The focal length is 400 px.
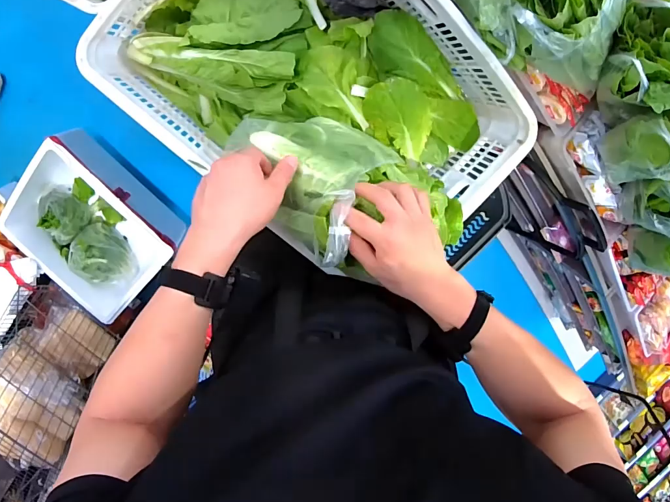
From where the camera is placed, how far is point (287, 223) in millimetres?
501

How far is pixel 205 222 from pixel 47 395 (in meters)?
0.879

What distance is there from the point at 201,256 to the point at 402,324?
24.7 cm

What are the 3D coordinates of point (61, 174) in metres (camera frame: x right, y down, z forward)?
(-0.923, -0.267, 1.113)

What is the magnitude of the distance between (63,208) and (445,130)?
1.209 m

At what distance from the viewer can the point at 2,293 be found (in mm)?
1053

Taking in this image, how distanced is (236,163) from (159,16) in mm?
358

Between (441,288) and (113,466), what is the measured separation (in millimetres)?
386

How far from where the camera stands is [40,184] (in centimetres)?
108.5

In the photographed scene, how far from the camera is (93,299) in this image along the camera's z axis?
3.868ft

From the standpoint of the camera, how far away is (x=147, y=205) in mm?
1132

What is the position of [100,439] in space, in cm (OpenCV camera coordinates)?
(-20.5, 17.3, 28.4)

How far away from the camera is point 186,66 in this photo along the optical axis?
552 mm

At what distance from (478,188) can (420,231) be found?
0.736 ft

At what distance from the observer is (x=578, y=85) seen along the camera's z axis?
0.548 metres

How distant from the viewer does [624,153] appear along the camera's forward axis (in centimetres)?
53.3

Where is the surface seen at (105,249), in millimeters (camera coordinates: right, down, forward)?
(-793, -6, 1226)

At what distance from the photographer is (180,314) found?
37.2 centimetres
